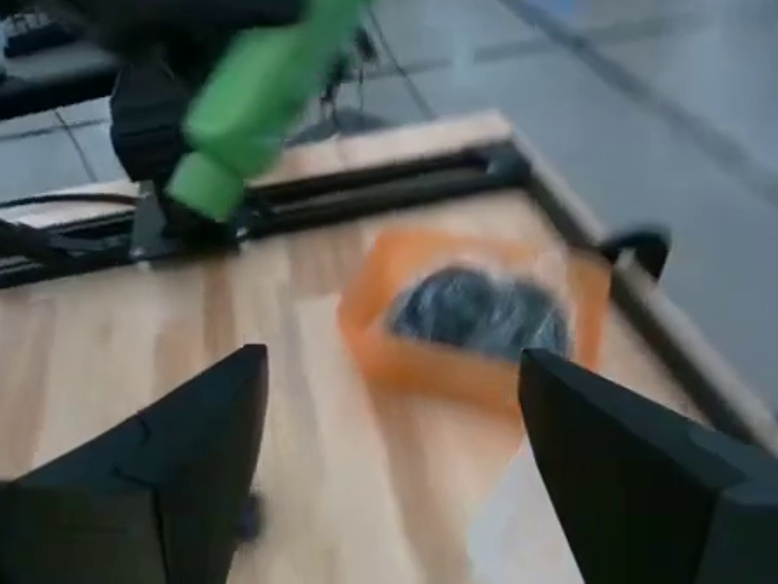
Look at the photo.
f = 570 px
Q1. Where does the orange bin at (428, 367) sit, left or right, with respect to the gripper? Answer in JSON.
A1. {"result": "right"}

Q2. Project the fingertip-to-orange bin at (428, 367) vector onto the approach axis: how long is it (inches)? Answer in JSON.
A2. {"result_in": 10.6}

